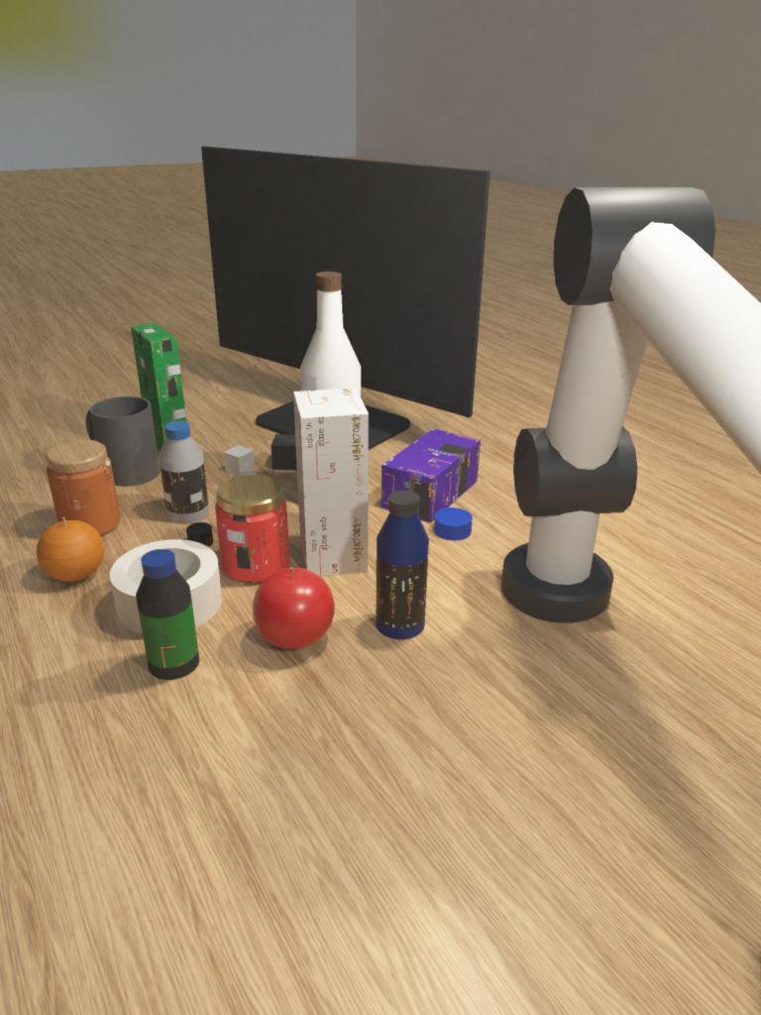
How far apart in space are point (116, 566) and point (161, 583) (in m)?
0.15

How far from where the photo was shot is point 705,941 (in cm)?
52.1

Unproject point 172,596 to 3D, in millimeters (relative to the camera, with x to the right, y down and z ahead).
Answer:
(-189, 81, 702)

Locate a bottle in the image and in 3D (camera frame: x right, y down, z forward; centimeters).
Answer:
[166,618], at (-19.5, 10.1, 70.5)

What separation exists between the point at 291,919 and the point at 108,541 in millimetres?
562

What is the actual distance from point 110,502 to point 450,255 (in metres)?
0.54

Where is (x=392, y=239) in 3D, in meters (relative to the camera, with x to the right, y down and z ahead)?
(0.017, -0.370, 1.066)

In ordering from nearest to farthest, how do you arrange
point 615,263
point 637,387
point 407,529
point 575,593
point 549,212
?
point 615,263 < point 407,529 < point 575,593 < point 637,387 < point 549,212

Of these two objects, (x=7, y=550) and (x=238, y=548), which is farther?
(x=7, y=550)

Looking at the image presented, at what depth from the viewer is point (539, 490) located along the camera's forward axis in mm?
752

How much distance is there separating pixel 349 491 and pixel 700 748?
425 millimetres

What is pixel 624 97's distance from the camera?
3537mm

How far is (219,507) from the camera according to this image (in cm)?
85.6

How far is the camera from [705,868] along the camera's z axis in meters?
0.57

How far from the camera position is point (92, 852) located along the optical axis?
575 mm

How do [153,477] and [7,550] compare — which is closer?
[7,550]

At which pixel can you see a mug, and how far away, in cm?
(126,438), 105.2 cm

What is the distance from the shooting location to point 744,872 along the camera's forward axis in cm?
56.7

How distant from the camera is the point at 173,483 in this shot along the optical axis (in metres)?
0.97
